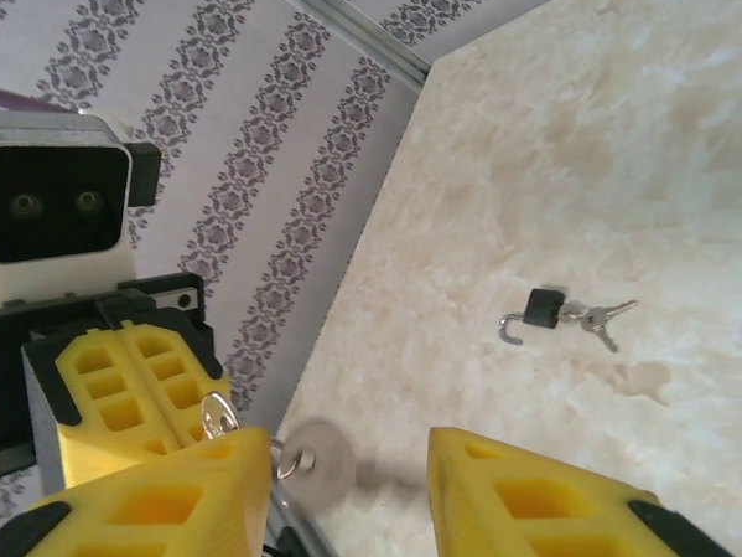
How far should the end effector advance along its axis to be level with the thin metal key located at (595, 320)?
Around 25.0cm forward.
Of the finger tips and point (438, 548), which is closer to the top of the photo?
The finger tips are closer to the top edge than point (438, 548).
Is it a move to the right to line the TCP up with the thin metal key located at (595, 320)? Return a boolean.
True
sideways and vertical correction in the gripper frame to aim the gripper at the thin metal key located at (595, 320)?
It's 19.3cm right and 12.8cm down.
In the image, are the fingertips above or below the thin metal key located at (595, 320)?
The fingertips appear below the thin metal key located at (595, 320) in the image.
